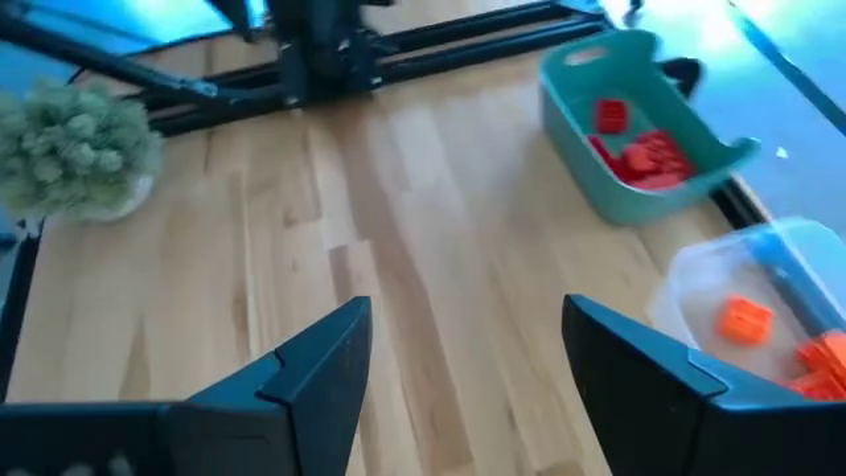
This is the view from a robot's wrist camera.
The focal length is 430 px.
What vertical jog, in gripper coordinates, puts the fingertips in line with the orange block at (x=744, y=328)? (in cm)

Down by 14.3 centimetres

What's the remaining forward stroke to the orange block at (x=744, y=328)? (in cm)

21.8 centimetres

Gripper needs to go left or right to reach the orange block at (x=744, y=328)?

Right

